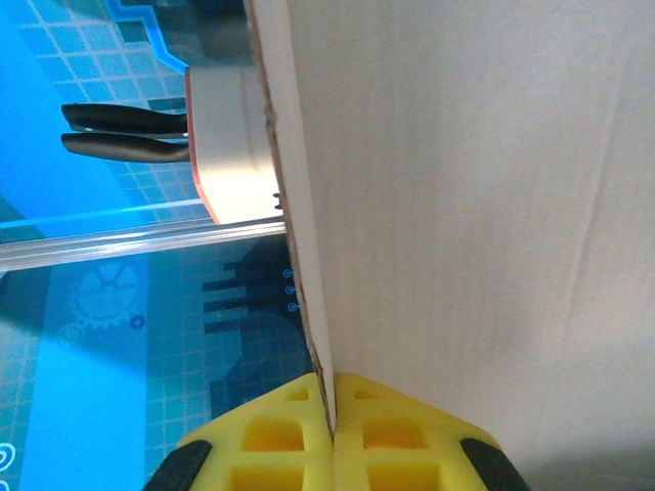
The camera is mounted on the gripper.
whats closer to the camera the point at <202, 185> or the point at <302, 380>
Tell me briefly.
It looks like the point at <302, 380> is nearer.
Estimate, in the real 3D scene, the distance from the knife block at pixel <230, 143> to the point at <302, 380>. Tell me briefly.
It's about 29.7 centimetres.
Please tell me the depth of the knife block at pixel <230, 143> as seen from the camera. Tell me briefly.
The depth is 34.7 centimetres.
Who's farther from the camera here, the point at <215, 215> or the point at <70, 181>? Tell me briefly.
the point at <70, 181>
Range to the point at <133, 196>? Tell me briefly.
73.6 centimetres.
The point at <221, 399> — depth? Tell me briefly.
The point at <221, 399> sits about 70.0 centimetres away.
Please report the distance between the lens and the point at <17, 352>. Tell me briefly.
Depth: 71.9 centimetres.
